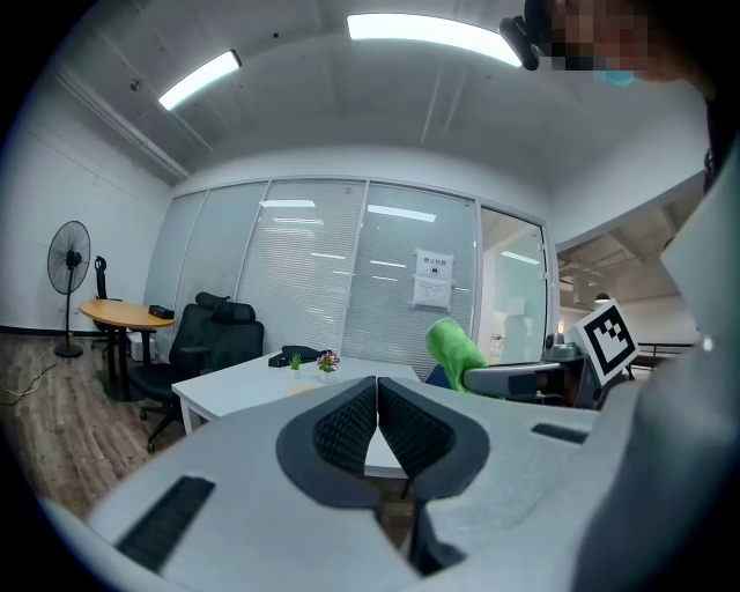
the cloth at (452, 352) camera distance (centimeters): 18
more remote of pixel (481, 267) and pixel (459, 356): pixel (481, 267)
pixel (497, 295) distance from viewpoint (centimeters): 144
